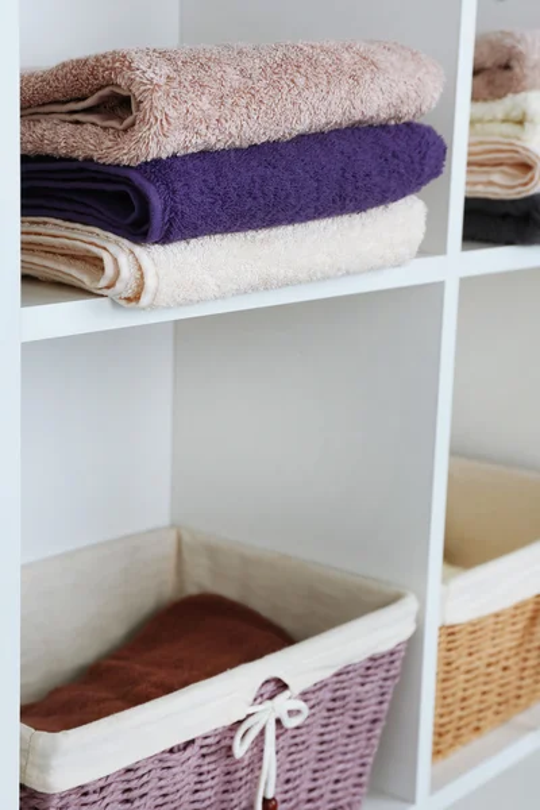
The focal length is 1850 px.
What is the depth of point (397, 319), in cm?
152.7
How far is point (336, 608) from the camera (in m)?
1.591
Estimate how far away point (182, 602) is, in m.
1.680
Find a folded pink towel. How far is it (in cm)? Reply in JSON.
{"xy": [219, 99], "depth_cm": 123.2}
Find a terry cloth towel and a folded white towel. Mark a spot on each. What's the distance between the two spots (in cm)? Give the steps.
Terry cloth towel: at (240, 185), depth ~ 125.7 cm
Folded white towel: at (222, 257), depth ~ 125.9 cm
Offset in the image plane ~ 5.0 cm
Depth offset = 125.9 - 125.7 = 0.2 cm
Total distance = sqrt(offset in the image plane**2 + depth offset**2) = sqrt(5.0**2 + 0.2**2) = 5.0 cm
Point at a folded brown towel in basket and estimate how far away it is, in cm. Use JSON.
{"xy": [162, 662], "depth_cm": 157.2}
